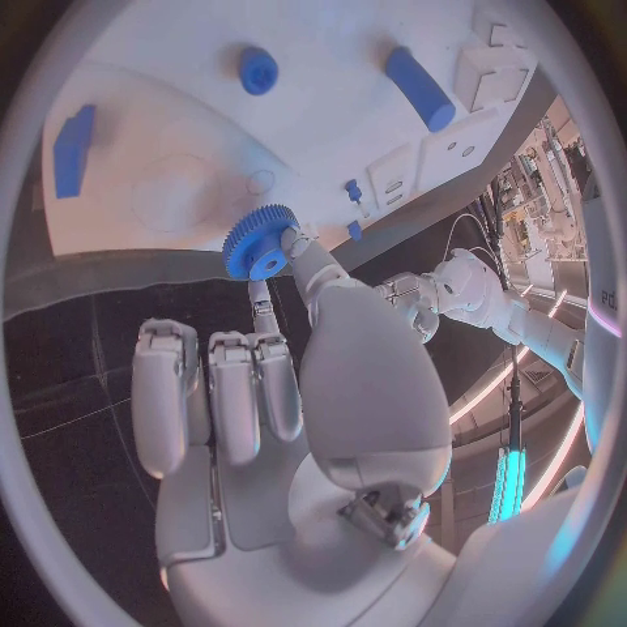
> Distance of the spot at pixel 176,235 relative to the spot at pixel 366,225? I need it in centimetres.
30.0 cm
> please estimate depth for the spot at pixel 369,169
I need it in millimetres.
150 mm
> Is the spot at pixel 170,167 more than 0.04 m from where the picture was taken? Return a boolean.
true
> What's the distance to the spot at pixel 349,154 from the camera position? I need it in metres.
0.126 m
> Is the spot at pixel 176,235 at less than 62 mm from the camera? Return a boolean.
false
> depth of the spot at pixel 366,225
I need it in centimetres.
30.6 cm
